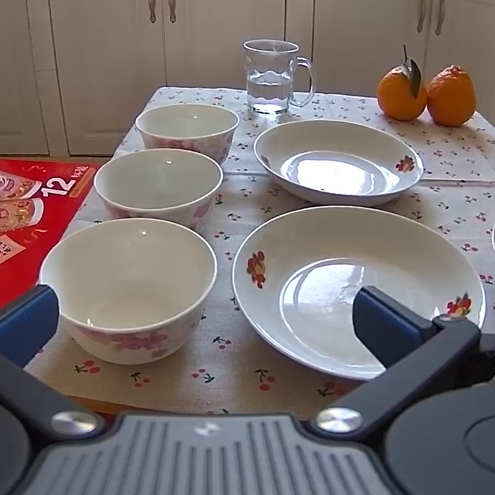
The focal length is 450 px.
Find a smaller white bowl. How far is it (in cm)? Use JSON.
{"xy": [169, 184], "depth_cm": 41.7}
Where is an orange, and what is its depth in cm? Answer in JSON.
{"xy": [452, 102], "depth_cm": 59.5}
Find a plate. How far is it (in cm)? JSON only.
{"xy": [300, 269], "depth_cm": 33.9}
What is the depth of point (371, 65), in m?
1.324
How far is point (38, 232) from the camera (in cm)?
43.8
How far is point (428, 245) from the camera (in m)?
0.326
